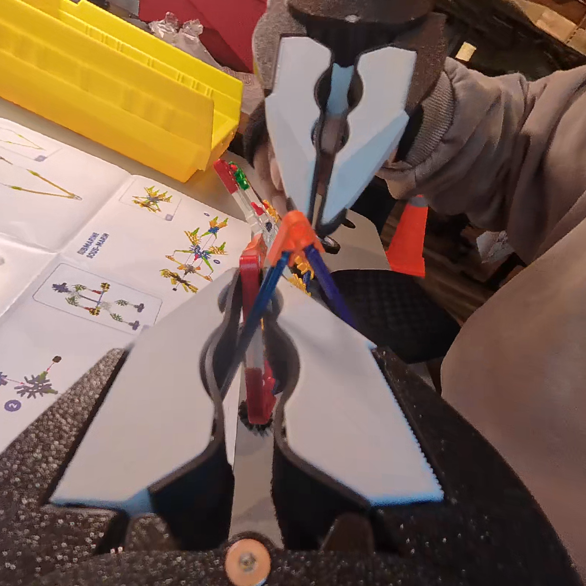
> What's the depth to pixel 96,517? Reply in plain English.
0.057 m.
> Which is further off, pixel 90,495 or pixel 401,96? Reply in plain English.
Pixel 401,96 is farther.
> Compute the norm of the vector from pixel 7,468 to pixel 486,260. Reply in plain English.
Around 3.636 m, point to point.
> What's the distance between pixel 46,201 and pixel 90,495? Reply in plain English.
Estimated: 0.328 m.
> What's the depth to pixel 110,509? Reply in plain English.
Looks like 0.058 m.
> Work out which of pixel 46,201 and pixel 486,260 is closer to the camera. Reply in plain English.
It looks like pixel 46,201 is nearer.
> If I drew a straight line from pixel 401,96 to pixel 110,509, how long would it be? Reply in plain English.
It comes to 0.186 m.
